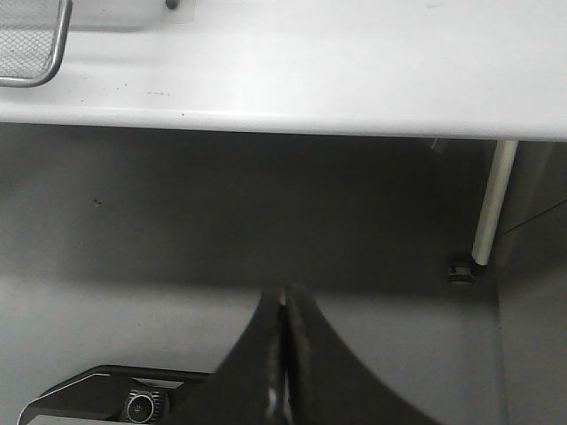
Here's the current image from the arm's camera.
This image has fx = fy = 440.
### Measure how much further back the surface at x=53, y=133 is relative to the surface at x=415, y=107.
822 mm

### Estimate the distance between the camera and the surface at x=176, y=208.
1123 mm

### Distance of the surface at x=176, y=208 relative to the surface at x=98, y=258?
225 mm

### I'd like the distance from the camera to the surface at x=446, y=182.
1125 mm

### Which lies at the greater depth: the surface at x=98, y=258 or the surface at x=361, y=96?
the surface at x=98, y=258

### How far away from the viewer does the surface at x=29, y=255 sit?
1097 mm

